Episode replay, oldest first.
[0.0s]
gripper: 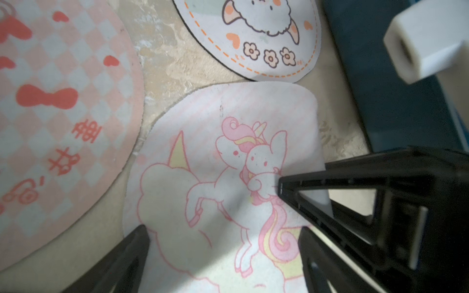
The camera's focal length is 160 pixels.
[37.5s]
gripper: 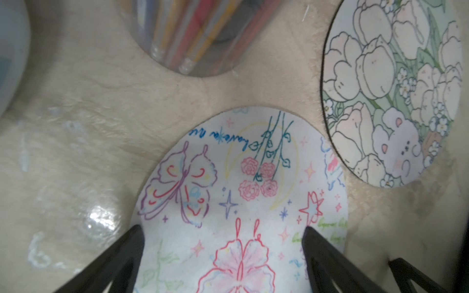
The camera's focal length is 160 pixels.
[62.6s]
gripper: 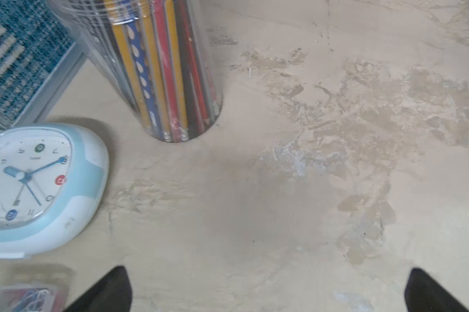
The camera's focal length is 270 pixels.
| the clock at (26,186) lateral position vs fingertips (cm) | left 18.0 |
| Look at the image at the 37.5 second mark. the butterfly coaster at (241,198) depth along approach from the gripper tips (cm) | 2.1 |
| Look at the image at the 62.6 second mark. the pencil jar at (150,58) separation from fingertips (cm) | 13.3 |
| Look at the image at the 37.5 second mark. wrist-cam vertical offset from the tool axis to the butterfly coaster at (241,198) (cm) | up 0.7 |
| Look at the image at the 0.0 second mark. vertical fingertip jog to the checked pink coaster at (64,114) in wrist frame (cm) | up 6.1 |
